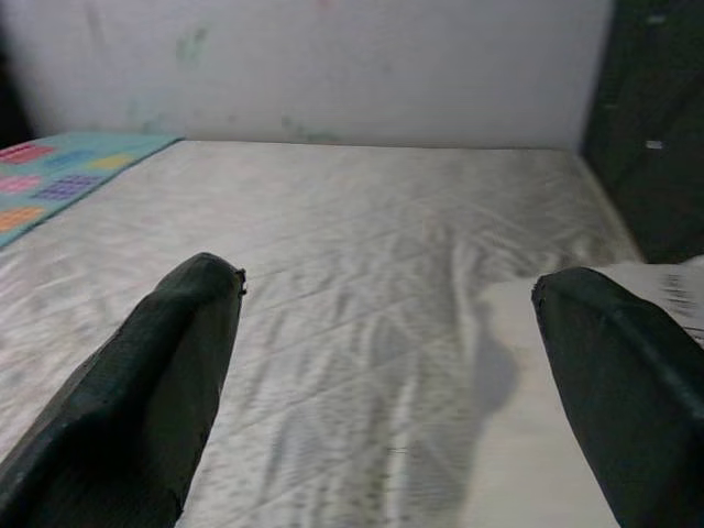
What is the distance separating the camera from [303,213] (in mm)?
989

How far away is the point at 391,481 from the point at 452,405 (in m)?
0.13

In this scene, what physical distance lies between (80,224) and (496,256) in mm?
898

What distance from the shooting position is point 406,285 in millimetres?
759

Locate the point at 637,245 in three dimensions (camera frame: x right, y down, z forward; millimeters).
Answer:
(508, -29, 794)

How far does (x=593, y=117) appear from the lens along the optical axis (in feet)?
3.55

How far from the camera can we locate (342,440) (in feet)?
1.71

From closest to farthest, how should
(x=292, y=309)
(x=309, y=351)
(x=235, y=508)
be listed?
1. (x=235, y=508)
2. (x=309, y=351)
3. (x=292, y=309)

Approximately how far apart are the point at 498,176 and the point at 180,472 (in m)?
1.11

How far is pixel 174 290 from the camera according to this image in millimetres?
77

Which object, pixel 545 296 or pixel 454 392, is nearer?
pixel 545 296

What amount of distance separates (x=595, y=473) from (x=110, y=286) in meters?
0.86

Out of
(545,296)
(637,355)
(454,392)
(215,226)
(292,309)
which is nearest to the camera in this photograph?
(637,355)

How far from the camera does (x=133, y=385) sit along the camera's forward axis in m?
0.06

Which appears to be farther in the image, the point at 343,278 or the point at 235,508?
the point at 343,278

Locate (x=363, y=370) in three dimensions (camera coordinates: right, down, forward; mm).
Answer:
(18, 146, 608)

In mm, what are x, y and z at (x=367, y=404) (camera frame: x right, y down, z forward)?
(22, 177, 562)

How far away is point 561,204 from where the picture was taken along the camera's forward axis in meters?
0.95

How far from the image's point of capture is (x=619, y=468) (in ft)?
0.24

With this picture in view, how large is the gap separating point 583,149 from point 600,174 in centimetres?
16.3

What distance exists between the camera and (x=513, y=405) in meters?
0.40

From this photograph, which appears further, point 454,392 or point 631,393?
point 454,392

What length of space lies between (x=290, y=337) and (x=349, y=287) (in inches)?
5.63
